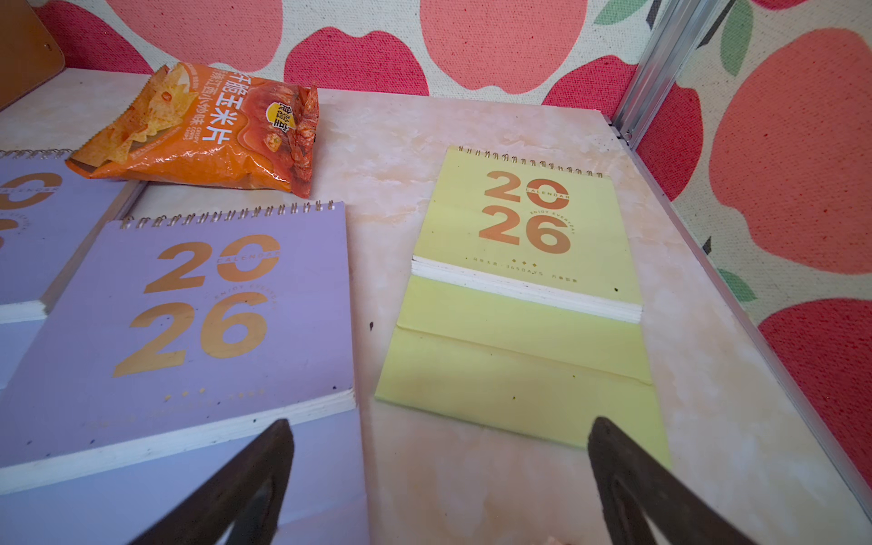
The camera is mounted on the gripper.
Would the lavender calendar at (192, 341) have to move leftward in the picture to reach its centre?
no

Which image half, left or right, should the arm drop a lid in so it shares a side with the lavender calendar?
left

